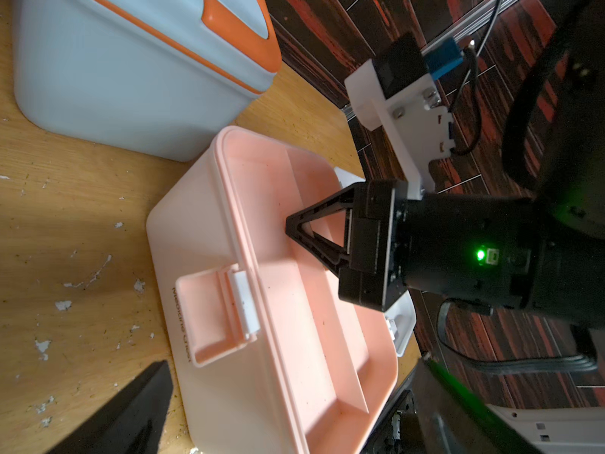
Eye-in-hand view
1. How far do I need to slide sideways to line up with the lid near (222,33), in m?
Probably 0.043m to the left.
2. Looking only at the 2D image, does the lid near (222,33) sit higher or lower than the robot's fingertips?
In the 2D image, the lid near (222,33) appears higher than the robot's fingertips.
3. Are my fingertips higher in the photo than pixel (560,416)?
Yes.
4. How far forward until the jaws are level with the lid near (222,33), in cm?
Still 14.4cm.
